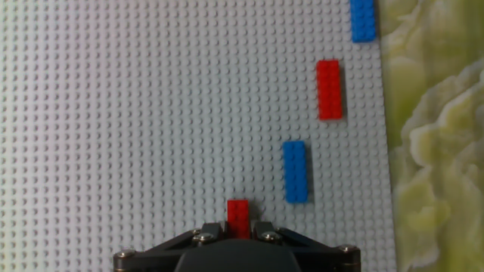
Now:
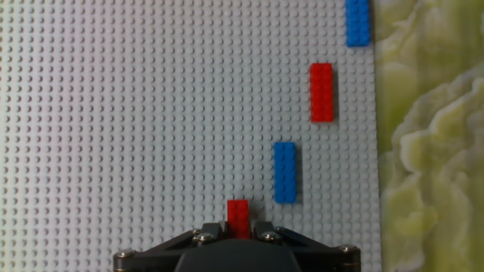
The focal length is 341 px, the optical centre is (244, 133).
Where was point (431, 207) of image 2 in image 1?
[443, 201]
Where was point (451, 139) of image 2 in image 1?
[460, 131]
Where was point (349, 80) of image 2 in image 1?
[356, 76]
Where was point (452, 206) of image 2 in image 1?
[464, 199]
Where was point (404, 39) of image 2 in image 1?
[409, 33]
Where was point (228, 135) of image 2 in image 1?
[236, 136]
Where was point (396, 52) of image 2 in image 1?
[402, 46]
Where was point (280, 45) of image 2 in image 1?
[285, 43]
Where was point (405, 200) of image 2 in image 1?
[417, 195]
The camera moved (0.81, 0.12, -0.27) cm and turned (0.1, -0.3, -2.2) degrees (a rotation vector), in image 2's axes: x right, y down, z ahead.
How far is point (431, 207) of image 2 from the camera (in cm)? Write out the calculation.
Same point in image 1: (443, 201)
Lens distortion: small
With the camera's turn undone = (443, 201) rotated by (-0.1, 0.3, 2.2) degrees = (443, 209)
Disparity in x = 443 − 431 = 12 px
Pixels from centre = 443 − 244 = 199 px
Depth = (focal length × move right − pixels from centre × move ahead) ÷ disparity = (341 × 0.81 − 199 × (-0.27)) ÷ 12 = (276.21 − (-53.73)) ÷ 12 = 329.94 ÷ 12 = 27.5 cm
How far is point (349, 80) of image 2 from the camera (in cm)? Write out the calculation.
Same point in image 1: (356, 76)
Lens distortion: small
With the camera's turn undone = (356, 76) rotated by (-0.1, 0.3, 2.2) degrees = (360, 81)
Disparity in x = 360 − 349 = 11 px
Pixels from centre = 360 − 244 = 116 px
Depth = (focal length × move right − pixels from centre × move ahead) ÷ disparity = (341 × 0.81 − 116 × (-0.27)) ÷ 11 = (276.21 − (-31.32)) ÷ 11 = 307.53 ÷ 11 = 28.0 cm
